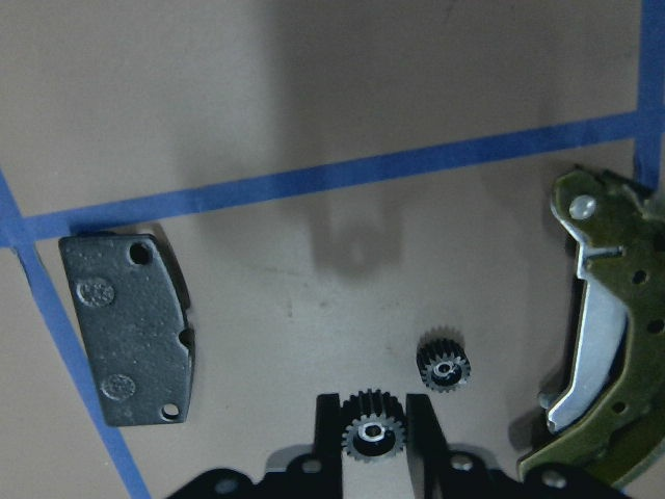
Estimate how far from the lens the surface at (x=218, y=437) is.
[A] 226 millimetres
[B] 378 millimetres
A
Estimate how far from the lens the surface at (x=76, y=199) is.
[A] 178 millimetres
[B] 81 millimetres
A
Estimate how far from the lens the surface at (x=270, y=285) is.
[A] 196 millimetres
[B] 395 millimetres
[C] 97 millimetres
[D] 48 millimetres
A
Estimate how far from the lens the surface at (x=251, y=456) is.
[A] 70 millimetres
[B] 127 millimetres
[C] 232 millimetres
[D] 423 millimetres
C
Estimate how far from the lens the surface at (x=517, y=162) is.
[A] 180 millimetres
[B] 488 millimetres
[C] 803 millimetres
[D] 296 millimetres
A
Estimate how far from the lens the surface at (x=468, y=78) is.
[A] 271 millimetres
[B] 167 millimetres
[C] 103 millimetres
B
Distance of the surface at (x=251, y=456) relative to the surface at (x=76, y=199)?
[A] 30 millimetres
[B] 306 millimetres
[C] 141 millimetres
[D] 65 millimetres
C
